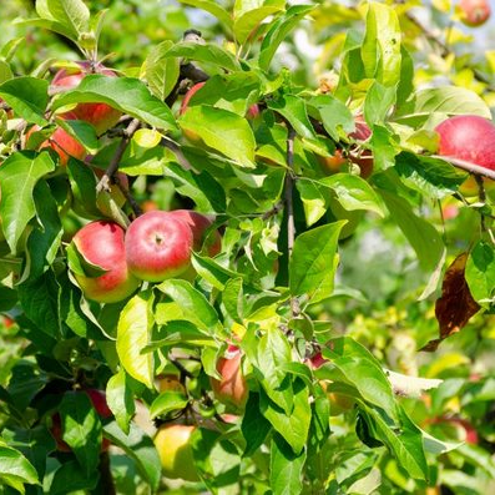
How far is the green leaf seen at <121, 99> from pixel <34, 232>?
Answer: The actual distance between the green leaf seen at <121, 99> and pixel <34, 232> is close to 0.6 feet.
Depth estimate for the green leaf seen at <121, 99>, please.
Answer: In this image, the depth of the green leaf seen at <121, 99> is roughly 4.7 feet.
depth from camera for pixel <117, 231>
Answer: Pixel <117, 231> sits 5.1 feet from the camera.
